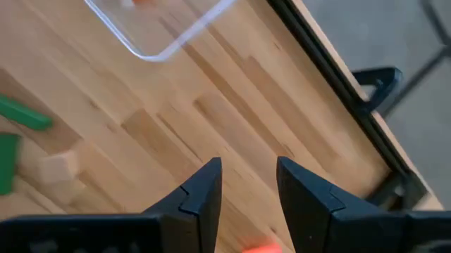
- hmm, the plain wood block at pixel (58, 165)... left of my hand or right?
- Left
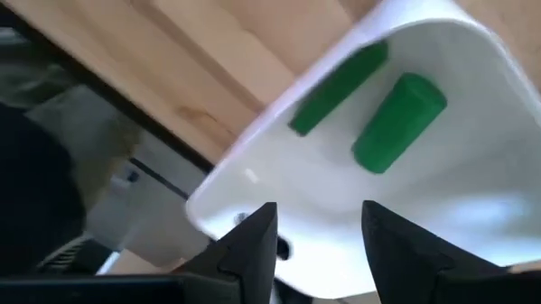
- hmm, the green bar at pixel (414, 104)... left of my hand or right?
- Right
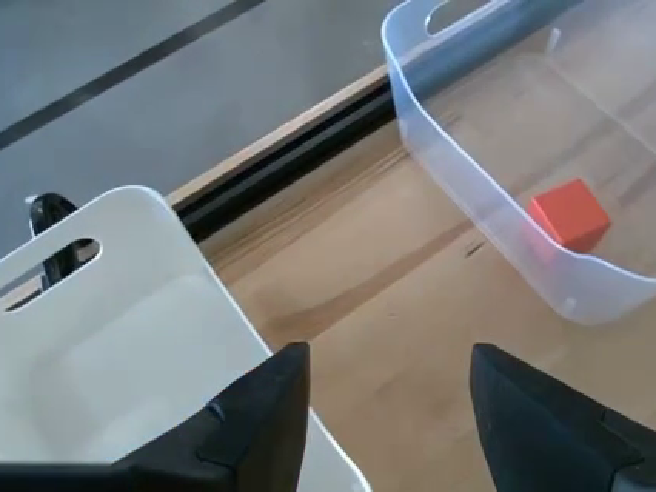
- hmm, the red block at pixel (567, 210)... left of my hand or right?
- Right
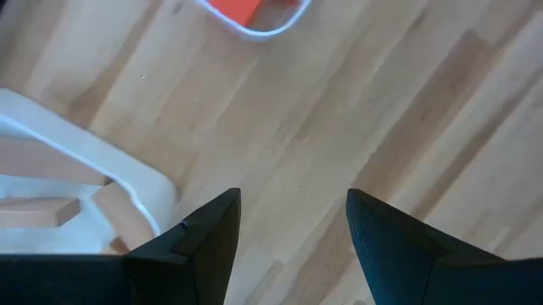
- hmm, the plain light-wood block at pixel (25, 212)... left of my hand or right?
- Left
